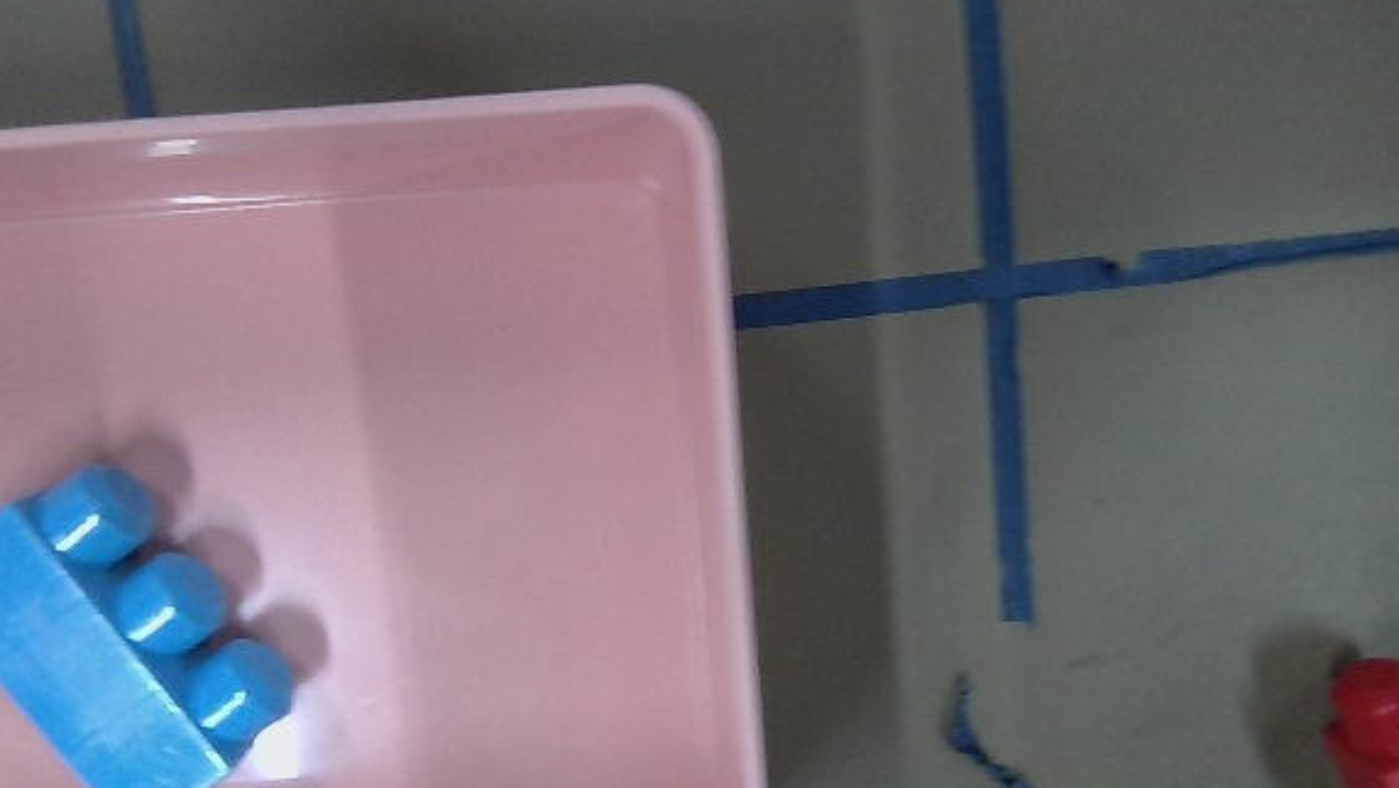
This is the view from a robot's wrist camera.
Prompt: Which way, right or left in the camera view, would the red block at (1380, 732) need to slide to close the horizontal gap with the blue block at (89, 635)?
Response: left

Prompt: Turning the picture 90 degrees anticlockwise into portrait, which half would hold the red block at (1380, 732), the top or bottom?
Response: top

